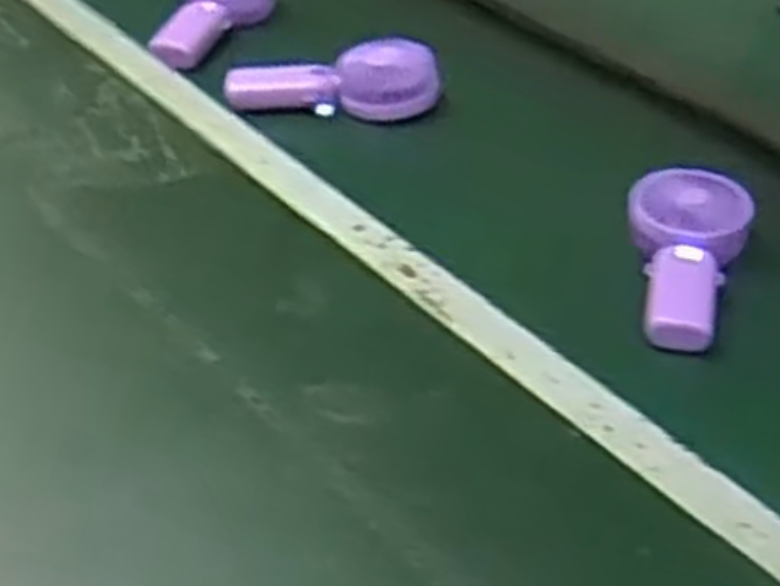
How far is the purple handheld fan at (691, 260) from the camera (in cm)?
86.3
